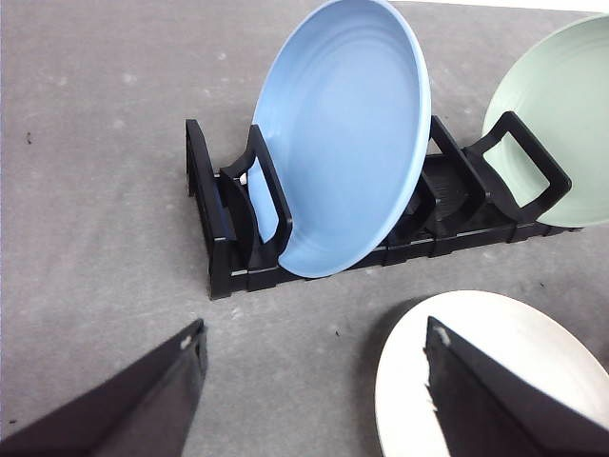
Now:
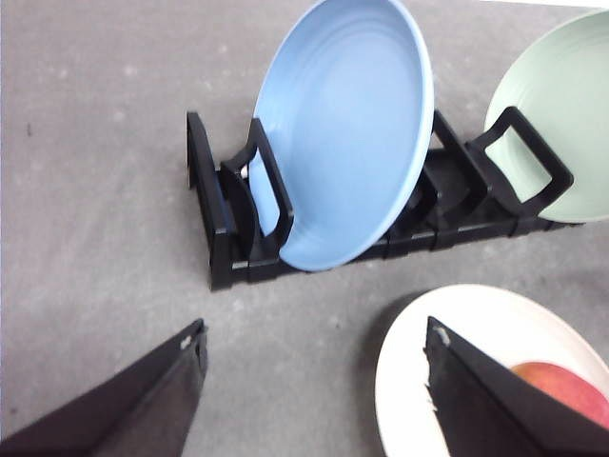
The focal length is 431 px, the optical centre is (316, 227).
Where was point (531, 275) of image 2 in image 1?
[530, 281]
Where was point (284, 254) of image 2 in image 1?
[283, 261]
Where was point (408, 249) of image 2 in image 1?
[407, 256]
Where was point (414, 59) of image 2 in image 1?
[411, 68]
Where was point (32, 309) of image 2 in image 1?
[32, 318]
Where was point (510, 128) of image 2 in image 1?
[508, 133]
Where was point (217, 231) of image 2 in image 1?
[216, 239]
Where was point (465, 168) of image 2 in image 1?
[464, 175]
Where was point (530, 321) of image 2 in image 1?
[530, 327]
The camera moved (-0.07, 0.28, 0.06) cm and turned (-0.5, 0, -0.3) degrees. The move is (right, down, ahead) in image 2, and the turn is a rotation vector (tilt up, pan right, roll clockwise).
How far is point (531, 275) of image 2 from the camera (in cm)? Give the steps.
Match in image 1: (530, 281)
Lens distortion: small
With the camera's turn undone = (530, 281) rotated by (0.5, 0, 0.3) degrees = (529, 278)
Disparity in y = 278 - 275 = 3 px, too small to triangulate
Depth ≈ 42.3 cm
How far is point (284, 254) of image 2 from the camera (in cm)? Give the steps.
Match in image 1: (283, 261)
Lens distortion: small
With the camera's turn undone = (283, 261) rotated by (0.5, 0, 0.3) degrees = (283, 257)
Disparity in y = 257 - 254 = 3 px, too small to triangulate
Depth ≈ 34.2 cm
